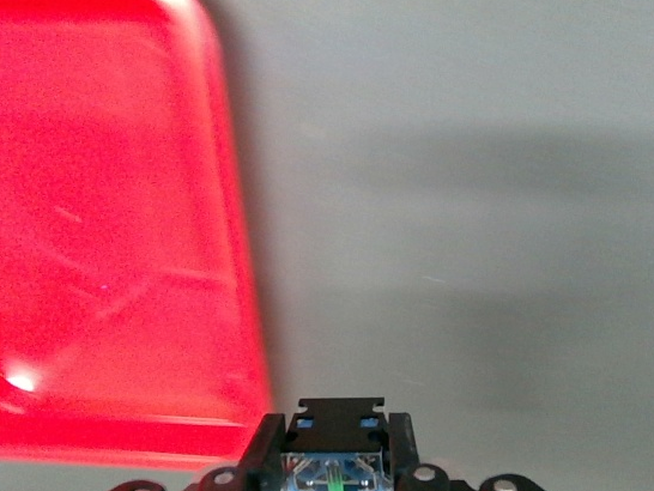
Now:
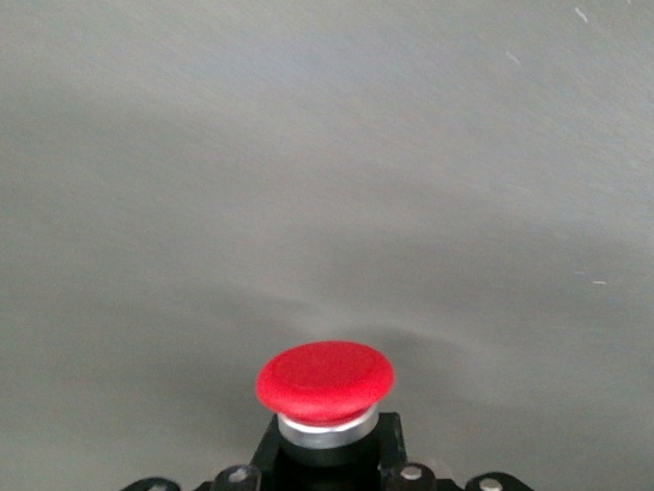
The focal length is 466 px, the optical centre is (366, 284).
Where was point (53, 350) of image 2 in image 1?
[527, 234]
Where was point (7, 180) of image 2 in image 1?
[508, 109]
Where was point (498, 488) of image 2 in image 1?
on the gripper
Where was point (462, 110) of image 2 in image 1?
out of view
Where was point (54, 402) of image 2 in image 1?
[523, 275]
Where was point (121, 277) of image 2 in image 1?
[589, 163]
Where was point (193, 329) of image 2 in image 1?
[643, 191]
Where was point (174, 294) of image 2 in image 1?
[630, 166]
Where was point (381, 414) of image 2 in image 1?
on the gripper
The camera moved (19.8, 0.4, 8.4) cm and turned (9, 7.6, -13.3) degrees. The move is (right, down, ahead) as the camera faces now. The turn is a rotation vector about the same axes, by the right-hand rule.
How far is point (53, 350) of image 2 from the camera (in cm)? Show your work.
Same point in image 1: (527, 234)
Lens distortion: small
With the camera's turn undone = (527, 234) rotated by (-9, -7.6, 13.3) degrees = (460, 337)
Parallax in x = 460 - 53 = 407 px
Pixels from centre = 460 - 366 = 94 px
Depth = (focal length * move right - pixels from centre * move ahead) / parallax = (466 * 19.8 - 94 * 8.4) / 407 = (9226.8 - 789.6) / 407 = 8437.2 / 407 = 20.7 cm
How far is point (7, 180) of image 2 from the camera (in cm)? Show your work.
Same point in image 1: (508, 109)
Lens distortion: small
With the camera's turn undone = (508, 109) rotated by (-9, -7.6, 13.3) degrees = (464, 220)
Parallax in x = 464 - 7 = 457 px
Pixels from centre = 464 - 366 = 98 px
Depth = (focal length * move right - pixels from centre * move ahead) / parallax = (466 * 19.8 - 98 * 8.4) / 457 = (9226.8 - 823.2) / 457 = 8403.6 / 457 = 18.4 cm
